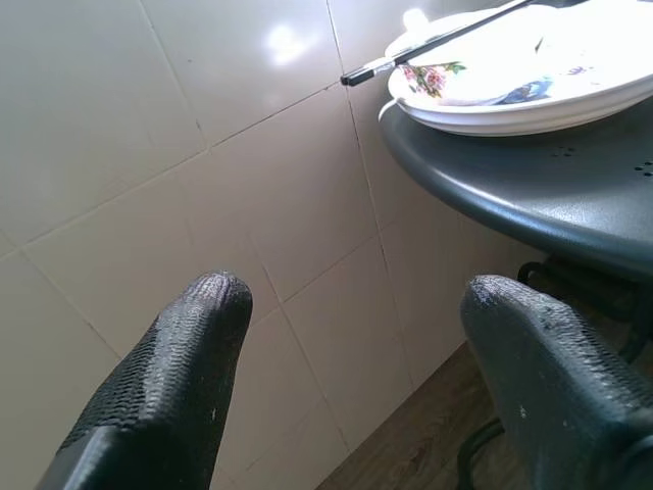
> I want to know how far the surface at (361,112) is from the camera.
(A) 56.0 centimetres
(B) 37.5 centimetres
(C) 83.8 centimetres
(A) 56.0 centimetres
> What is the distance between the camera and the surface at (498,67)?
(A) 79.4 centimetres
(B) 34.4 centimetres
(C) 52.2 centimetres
(B) 34.4 centimetres
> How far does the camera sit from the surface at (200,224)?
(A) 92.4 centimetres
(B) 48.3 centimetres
(B) 48.3 centimetres
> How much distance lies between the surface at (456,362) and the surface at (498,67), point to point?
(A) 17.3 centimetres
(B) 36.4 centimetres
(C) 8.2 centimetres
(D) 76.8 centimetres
(D) 76.8 centimetres
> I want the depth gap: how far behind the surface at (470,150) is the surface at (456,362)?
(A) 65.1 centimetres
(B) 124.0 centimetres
(A) 65.1 centimetres
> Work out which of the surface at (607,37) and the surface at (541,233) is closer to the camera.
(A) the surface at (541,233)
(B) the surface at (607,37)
(A) the surface at (541,233)
